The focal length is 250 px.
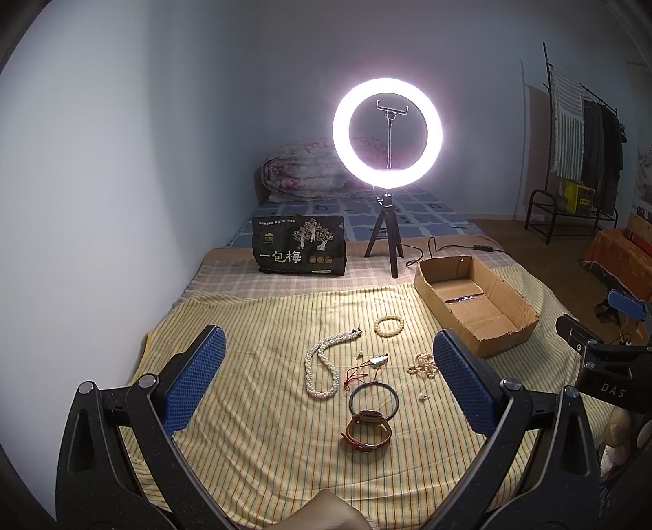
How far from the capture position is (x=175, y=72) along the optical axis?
455 mm

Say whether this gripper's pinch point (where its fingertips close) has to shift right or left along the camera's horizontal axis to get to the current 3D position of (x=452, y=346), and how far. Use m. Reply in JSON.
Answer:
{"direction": "right", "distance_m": 0.051}

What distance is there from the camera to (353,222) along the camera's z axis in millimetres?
1018

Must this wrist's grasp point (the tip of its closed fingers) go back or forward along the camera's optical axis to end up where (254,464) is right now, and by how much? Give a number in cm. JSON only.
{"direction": "forward", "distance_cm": 9.9}

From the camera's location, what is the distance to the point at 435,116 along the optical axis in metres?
0.48

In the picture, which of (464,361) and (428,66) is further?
(428,66)

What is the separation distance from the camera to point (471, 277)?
0.55 metres

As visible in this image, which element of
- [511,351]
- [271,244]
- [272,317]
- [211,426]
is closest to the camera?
[211,426]

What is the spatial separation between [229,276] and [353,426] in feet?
1.64

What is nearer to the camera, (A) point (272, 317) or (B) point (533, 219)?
(A) point (272, 317)

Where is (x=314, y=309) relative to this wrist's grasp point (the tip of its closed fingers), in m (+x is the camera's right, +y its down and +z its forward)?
(-0.025, 0.072, 0.382)

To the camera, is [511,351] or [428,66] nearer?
[511,351]

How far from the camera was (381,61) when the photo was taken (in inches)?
52.26

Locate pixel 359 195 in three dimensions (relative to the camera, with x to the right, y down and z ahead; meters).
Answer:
(0.180, -0.344, 1.351)

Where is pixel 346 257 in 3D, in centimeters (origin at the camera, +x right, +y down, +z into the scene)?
(5.8, -0.3, 71.7)

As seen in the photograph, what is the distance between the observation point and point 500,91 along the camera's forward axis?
1378mm

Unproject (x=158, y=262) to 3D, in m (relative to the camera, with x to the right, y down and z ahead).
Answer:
(-0.386, 0.010, 0.485)

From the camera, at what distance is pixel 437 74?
1.37 m

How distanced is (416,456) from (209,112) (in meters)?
1.04

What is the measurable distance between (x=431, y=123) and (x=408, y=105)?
6.8 cm

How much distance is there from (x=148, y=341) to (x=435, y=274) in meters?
0.65

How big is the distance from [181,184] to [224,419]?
22.91 inches

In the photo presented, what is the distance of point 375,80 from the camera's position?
0.41 meters

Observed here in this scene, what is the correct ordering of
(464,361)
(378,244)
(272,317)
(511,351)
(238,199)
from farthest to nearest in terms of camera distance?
(238,199), (378,244), (272,317), (511,351), (464,361)

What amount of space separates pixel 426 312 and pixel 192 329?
0.48 metres

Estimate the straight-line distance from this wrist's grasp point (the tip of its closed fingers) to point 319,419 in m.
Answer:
0.25

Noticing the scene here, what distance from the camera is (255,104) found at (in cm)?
127.4
